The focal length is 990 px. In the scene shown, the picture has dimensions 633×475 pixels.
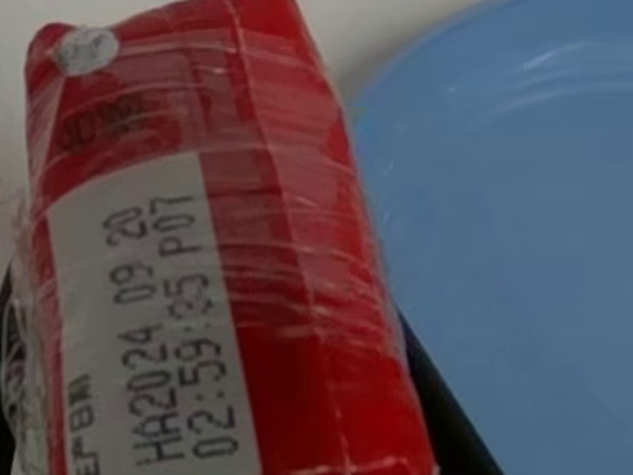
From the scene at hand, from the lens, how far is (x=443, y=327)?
249 mm

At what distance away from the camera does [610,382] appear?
25.1cm

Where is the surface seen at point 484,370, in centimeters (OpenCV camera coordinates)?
(3.8, 3.2, 24.6)

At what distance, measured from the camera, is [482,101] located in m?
0.282

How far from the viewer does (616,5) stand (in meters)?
0.291

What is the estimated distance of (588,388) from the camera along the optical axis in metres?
0.249

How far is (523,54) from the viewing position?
28.7 centimetres

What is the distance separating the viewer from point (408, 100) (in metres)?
0.268

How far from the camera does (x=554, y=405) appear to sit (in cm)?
24.5

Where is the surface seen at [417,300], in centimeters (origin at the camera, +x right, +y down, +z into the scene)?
(2.3, 1.6, 25.2)

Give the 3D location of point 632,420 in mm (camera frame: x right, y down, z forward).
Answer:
(72, 43, 247)

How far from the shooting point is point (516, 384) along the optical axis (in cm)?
24.5
